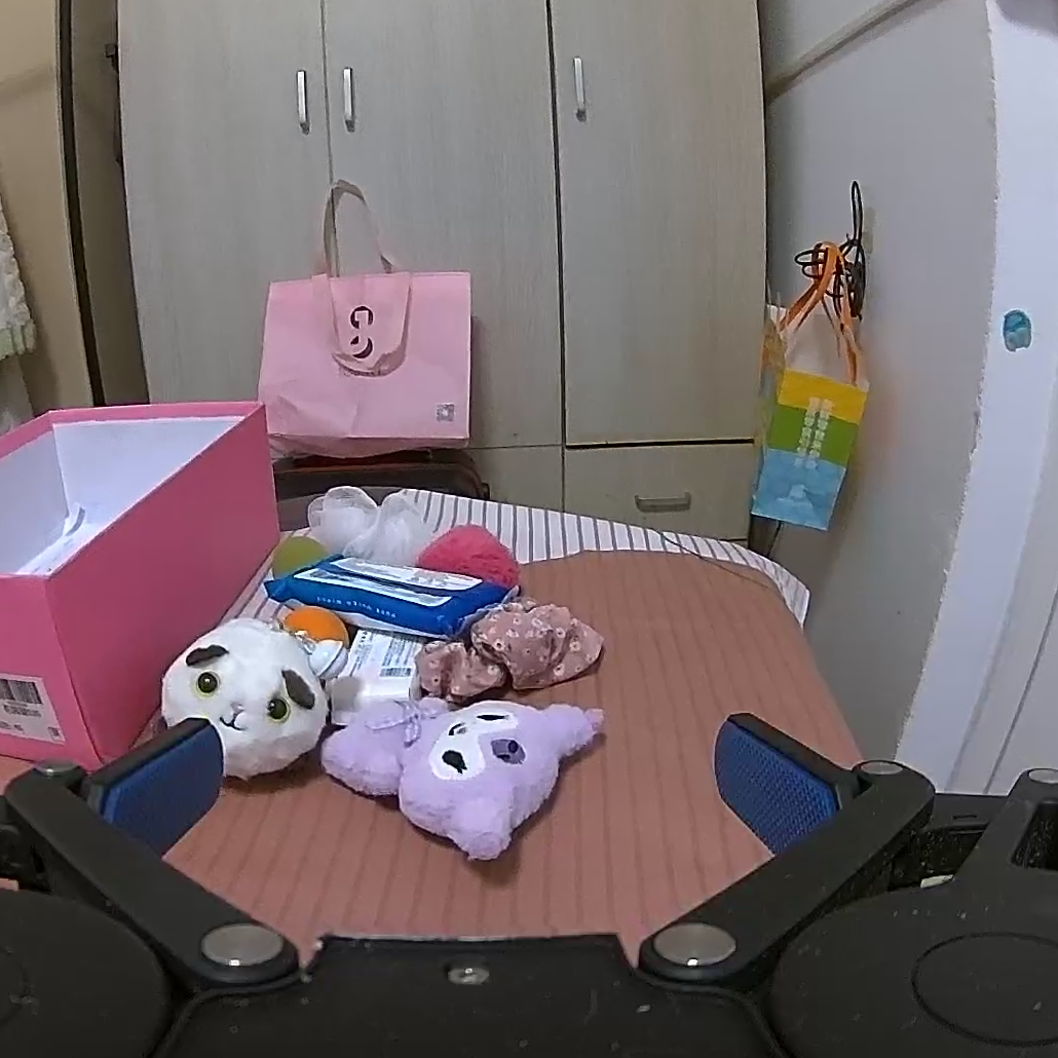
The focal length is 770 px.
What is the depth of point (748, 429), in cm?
126.3
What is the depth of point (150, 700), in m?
0.382
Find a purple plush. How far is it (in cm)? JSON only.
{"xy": [469, 773], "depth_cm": 29.6}
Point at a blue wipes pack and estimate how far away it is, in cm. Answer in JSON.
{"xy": [413, 602], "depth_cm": 40.6}
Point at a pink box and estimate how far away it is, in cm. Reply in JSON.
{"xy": [42, 578], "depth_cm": 29.0}
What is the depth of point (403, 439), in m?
1.085
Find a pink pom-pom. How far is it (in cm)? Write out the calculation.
Pixel: (464, 551)
Edges: (433, 543), (518, 563)
Apparent size = √((518 − 433)² + (563 − 543)²) = 87 px
Real size ≈ 5.5 cm
Depth = focal length × real size / apparent size = 770 × 5.5 / 87 = 48.7 cm
